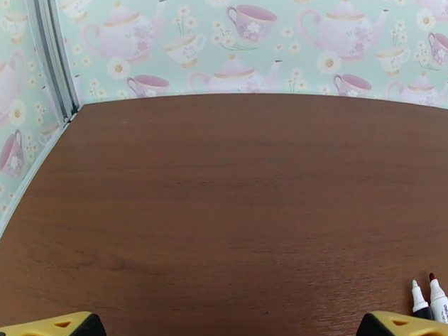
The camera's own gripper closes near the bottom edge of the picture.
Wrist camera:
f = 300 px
Question for the scene: gripper goes 3 cm ahead in its facing direction — is the white marker pen at [440, 307] still beyond it? Yes
Would a move to the left bring the gripper in line with the white marker pen at [440, 307]? No
